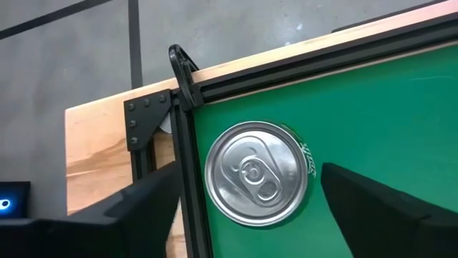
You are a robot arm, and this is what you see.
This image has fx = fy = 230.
Query: Tell me the width of the can in the real world. Give it in millimetres. Roughly is fine. Answer in a sentence.
Result: It measures about 54 mm.
